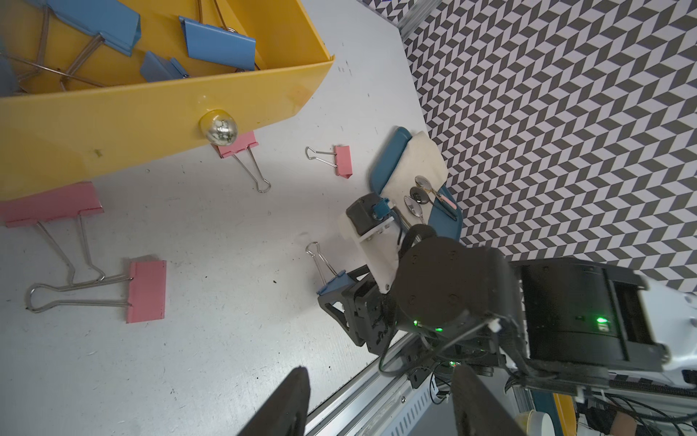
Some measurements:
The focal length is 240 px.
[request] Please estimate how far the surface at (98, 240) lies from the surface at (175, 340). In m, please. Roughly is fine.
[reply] 0.11 m
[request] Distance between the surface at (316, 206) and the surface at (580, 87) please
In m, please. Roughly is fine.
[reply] 0.60 m
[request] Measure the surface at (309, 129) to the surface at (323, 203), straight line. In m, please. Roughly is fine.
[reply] 0.12 m
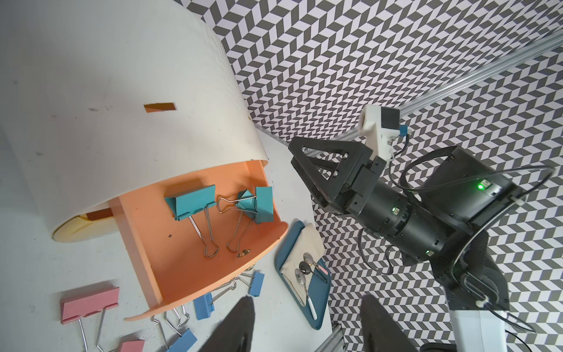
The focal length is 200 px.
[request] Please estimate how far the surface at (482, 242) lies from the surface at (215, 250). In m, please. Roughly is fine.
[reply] 0.31 m
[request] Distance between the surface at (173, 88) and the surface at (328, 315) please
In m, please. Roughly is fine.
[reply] 0.86 m
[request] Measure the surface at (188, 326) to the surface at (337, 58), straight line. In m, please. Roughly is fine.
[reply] 0.62 m
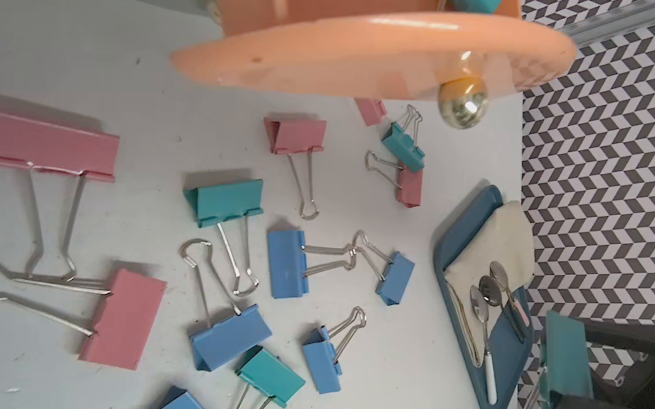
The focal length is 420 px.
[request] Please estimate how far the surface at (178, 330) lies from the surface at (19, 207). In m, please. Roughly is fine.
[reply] 0.11 m
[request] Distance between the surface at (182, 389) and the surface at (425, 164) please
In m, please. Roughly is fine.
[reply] 0.37 m
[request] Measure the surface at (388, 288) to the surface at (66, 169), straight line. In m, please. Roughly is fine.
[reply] 0.30 m
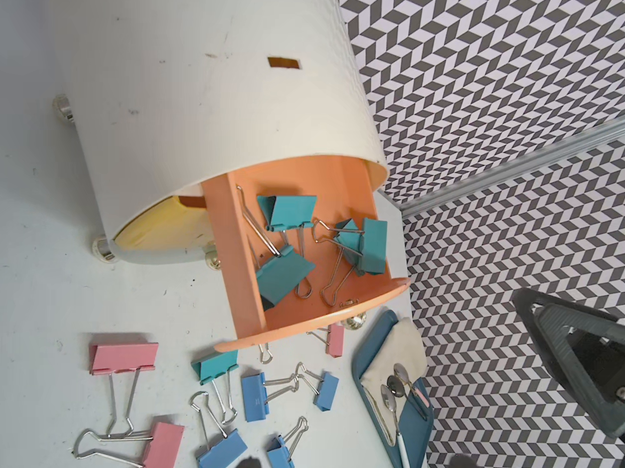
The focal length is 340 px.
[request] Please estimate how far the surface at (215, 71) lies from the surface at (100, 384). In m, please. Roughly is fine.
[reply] 0.28 m
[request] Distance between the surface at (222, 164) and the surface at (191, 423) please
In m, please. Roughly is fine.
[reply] 0.29 m
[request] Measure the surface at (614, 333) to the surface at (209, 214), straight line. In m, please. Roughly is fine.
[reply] 0.27 m
